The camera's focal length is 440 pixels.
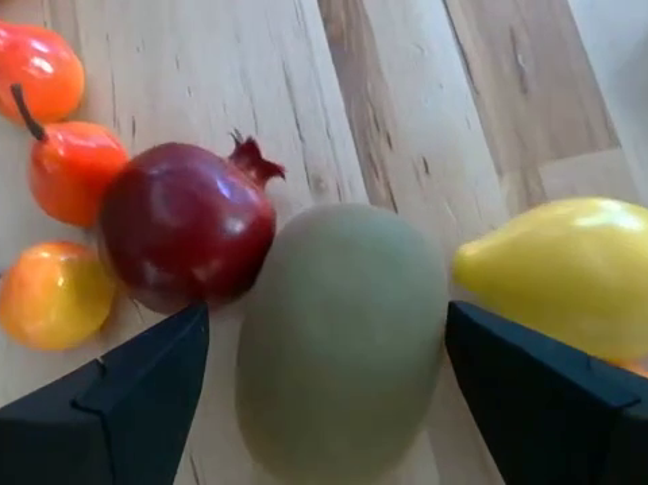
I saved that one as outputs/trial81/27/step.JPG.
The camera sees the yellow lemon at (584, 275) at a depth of 11.4 cm.
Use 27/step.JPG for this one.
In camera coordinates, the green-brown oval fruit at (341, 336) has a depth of 9.9 cm.
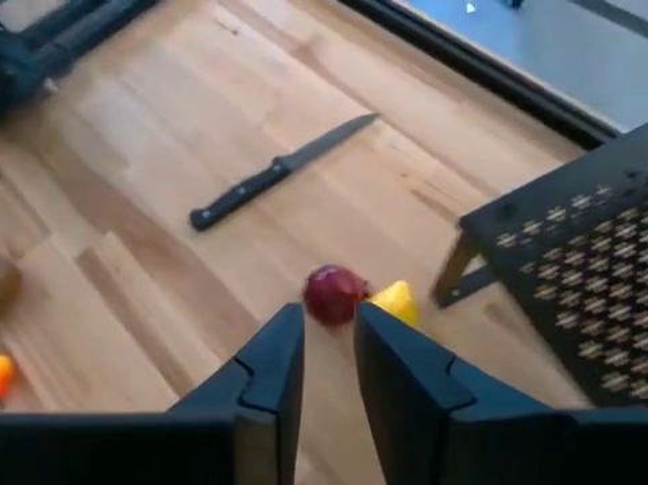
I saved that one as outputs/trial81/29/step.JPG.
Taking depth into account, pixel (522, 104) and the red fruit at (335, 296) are 27.5 cm apart.
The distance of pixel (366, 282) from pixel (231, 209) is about 14.4 cm.
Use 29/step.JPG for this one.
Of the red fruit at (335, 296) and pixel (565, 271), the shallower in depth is pixel (565, 271).
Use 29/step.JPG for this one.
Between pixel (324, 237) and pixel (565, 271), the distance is 20.6 cm.
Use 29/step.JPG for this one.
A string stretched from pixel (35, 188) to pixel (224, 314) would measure 24.9 cm.
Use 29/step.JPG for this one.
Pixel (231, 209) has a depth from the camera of 40.3 cm.
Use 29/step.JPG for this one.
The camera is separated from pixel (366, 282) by 35.3 cm.
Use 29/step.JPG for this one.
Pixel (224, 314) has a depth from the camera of 37.0 cm.
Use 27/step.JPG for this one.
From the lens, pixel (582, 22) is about 16.4 cm away.
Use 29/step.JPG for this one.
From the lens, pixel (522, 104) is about 43.7 cm away.
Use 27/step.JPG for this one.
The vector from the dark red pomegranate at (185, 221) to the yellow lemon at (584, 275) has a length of 10.0 cm.
